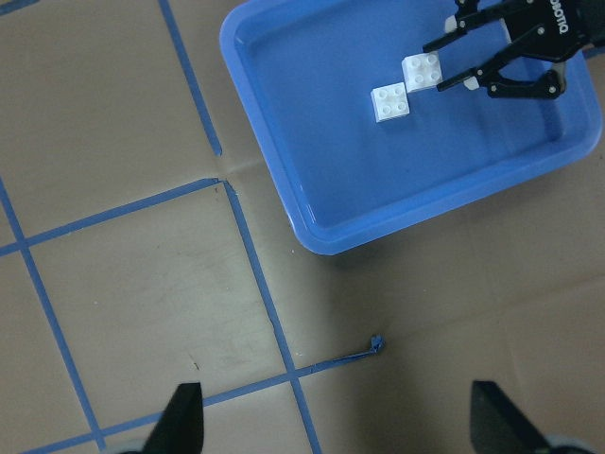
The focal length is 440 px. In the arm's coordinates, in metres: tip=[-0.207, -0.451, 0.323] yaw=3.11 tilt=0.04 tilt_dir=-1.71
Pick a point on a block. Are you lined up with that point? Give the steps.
Block: pixel (389, 99)
Spot straight below the gripper: (317, 259)
Error right in the picture ≈ 0.077 m
Error up in the picture ≈ 0.169 m
Picture right, in the arm's axes = (cos(yaw), sin(yaw)) = (cos(3.11), sin(3.11)) = (-1.000, 0.032)
Picture up, in the arm's axes = (-sin(yaw), cos(yaw)) = (-0.032, -1.000)
Move = error right × picture right + error up × picture up = 0.077 × (-1.000, 0.032) + 0.169 × (-0.032, -1.000) = (-0.082, -0.167) m
New position = tip + move = (-0.207, -0.451) + (-0.082, -0.167) = (-0.289, -0.618) m
Length of the move = √((-0.082)² + (-0.167)²) = 0.186 m
Lined up (within 0.02 m)? 0.186 ≥ 0.02, so no
